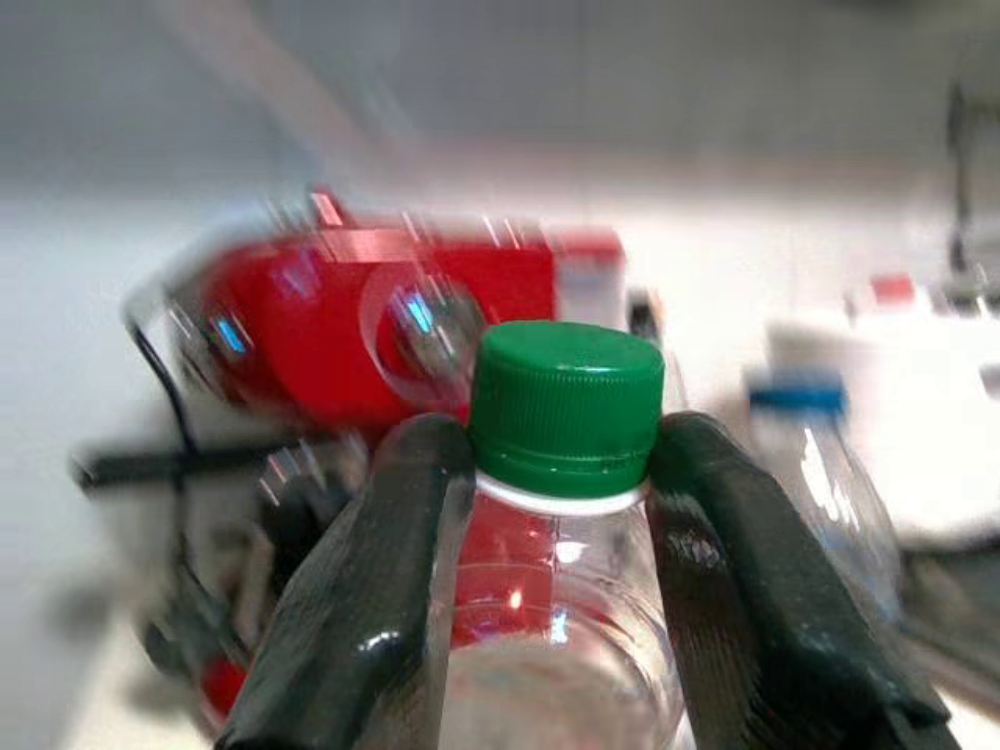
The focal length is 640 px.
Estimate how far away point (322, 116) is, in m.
0.512
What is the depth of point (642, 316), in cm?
56.2
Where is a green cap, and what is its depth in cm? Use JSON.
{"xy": [566, 405], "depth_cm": 8.4}
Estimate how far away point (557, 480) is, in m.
0.087
